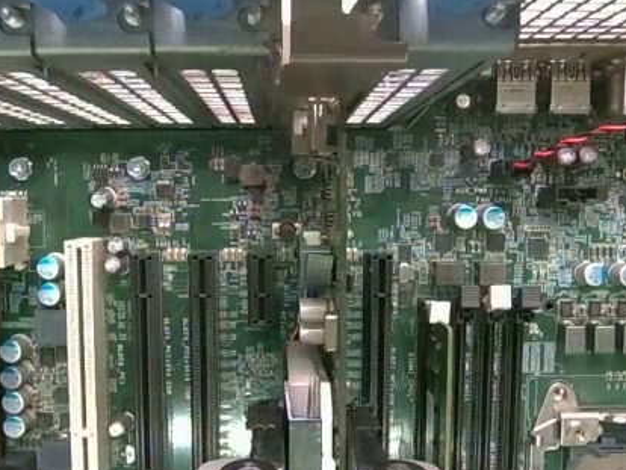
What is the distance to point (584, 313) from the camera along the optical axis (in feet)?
0.718

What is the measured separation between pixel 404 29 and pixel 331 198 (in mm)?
103

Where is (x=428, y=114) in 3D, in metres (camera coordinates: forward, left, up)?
(0.213, -0.041, 0.043)

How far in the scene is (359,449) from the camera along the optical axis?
12.3cm

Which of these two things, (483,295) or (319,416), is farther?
(483,295)

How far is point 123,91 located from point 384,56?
0.065m

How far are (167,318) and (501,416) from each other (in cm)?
12.6

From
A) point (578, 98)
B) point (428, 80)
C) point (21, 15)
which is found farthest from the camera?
point (578, 98)

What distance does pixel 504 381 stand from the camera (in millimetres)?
216

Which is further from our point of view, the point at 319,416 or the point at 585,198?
the point at 585,198

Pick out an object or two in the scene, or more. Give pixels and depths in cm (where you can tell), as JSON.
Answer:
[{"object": "green motherboard", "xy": [210, 201], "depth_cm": 21.1}, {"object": "gpu", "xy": [309, 328]}]

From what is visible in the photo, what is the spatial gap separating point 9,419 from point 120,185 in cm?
9.2

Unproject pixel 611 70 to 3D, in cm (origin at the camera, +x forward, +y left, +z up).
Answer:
(19.5, -9.5, 5.3)

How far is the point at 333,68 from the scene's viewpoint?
0.364ft

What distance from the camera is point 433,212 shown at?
0.705 ft

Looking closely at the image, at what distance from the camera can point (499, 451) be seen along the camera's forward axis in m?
0.219

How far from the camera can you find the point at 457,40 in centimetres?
10.3

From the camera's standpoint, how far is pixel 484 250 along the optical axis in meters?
0.216
